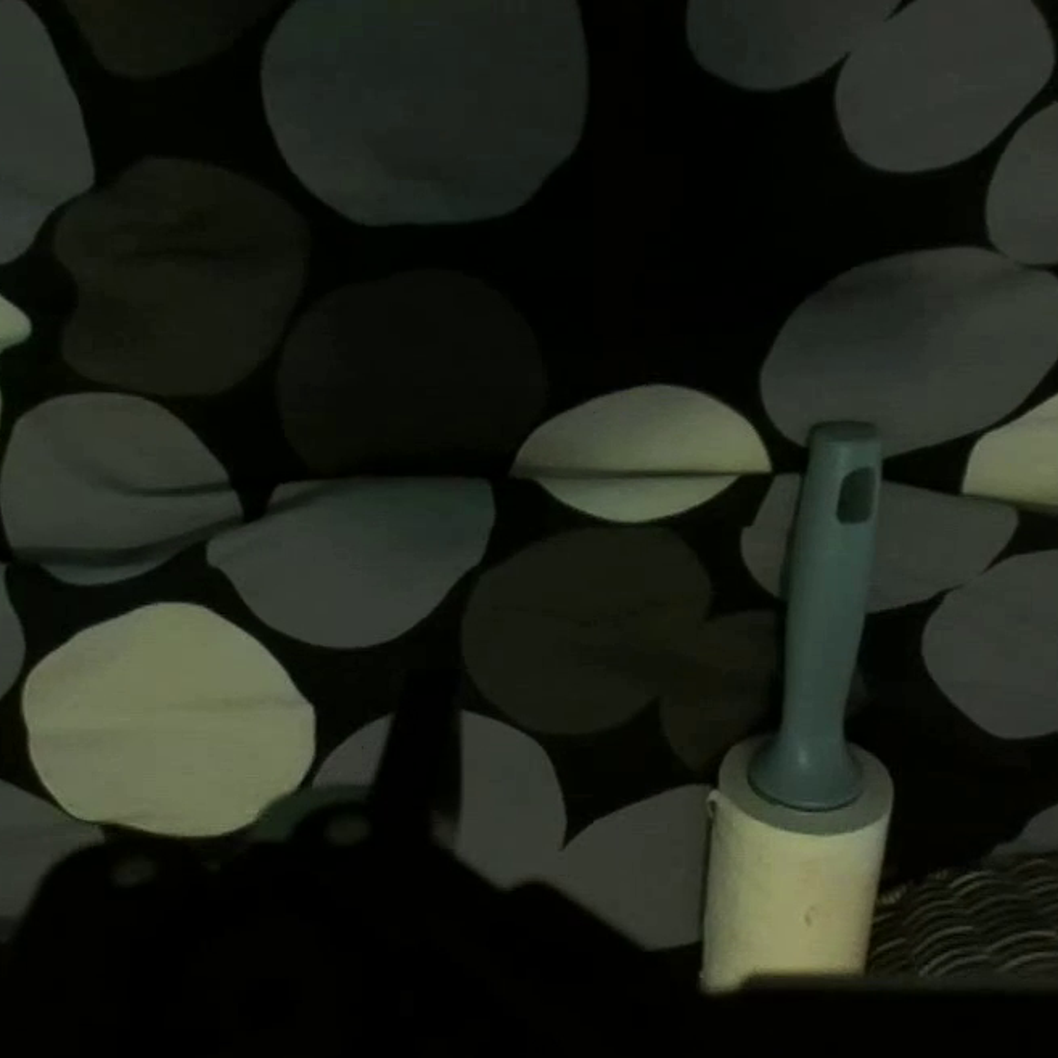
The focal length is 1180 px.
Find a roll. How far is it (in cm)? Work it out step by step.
Location: (795, 862)
Edge pixels: (708, 864), (880, 872)
Size in the image = √((880 - 708)² + (872 - 864)²) = 172 px
Real size ≈ 5.9 cm
Distance from the camera = focal length · real size / size in the image = 1180 · 5.9 / 172 = 40.5 cm
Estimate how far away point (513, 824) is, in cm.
43.1
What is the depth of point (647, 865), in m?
0.45
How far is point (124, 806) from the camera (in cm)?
42.7
